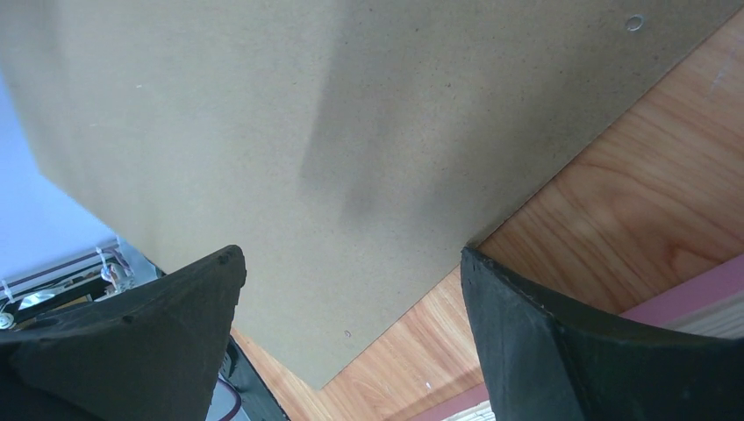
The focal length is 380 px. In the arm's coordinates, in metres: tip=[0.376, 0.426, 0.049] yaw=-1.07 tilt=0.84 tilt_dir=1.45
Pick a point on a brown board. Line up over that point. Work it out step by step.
Brown board: pixel (329, 133)
Going straight down, the gripper lands at: (398, 228)
Error right in the image ≈ -0.038 m
Error up in the image ≈ 0.038 m
Image right, in the arm's axes = (cos(yaw), sin(yaw)) = (cos(-1.07), sin(-1.07)) = (0.480, -0.877)
Image up, in the arm's axes = (-sin(yaw), cos(yaw)) = (0.877, 0.480)
Move = error right × image right + error up × image up = -0.038 × (0.480, -0.877) + 0.038 × (0.877, 0.480) = (0.015, 0.052) m
Goal = tip + move = (0.376, 0.426) + (0.015, 0.052) = (0.391, 0.478) m
Length of the move = √(0.015² + 0.052²) = 0.054 m
Lined up already (within 0.02 m)? 0.054 ≥ 0.02, so no
